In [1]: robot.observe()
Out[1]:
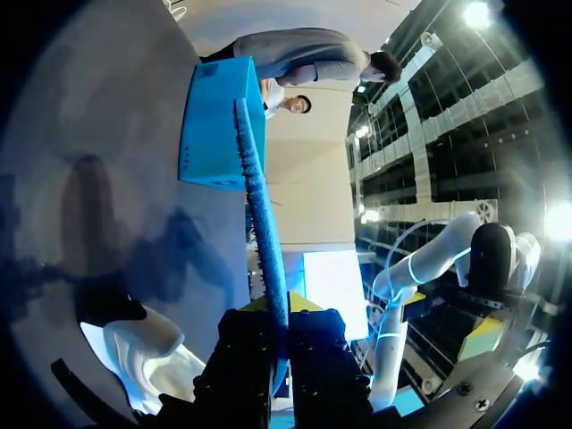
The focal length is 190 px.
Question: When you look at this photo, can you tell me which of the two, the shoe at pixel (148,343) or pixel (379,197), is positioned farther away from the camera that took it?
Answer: Pixel (379,197).

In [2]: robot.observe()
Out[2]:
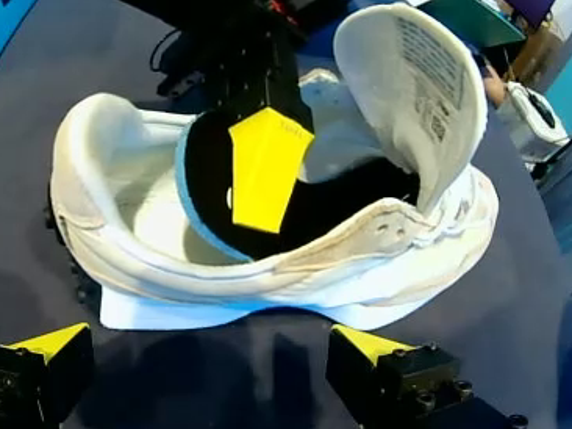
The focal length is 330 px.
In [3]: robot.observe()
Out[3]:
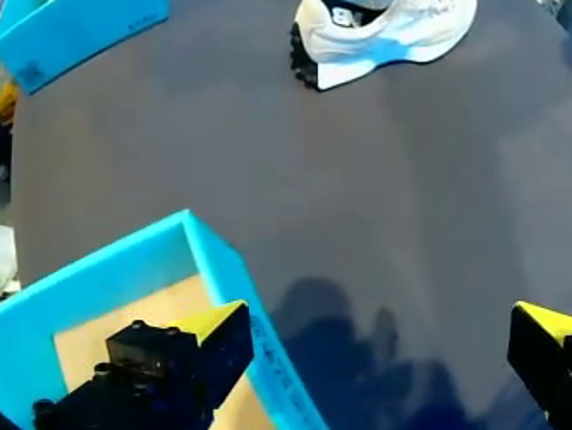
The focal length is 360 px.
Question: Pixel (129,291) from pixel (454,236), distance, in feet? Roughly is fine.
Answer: 1 foot.

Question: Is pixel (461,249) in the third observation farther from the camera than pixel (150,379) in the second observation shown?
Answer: Yep.

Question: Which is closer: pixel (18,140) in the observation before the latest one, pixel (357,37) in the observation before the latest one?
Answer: Pixel (357,37) in the observation before the latest one.

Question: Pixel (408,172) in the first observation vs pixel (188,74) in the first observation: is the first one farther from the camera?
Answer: Yep.

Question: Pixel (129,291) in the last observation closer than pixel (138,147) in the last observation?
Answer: Yep.

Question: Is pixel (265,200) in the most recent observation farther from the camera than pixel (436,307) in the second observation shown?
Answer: Yep.

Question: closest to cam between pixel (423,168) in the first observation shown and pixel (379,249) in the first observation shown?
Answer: Pixel (423,168) in the first observation shown.

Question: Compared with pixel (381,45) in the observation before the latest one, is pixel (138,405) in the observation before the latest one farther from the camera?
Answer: Yep.

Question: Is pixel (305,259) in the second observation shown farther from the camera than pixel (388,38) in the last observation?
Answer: Nope.

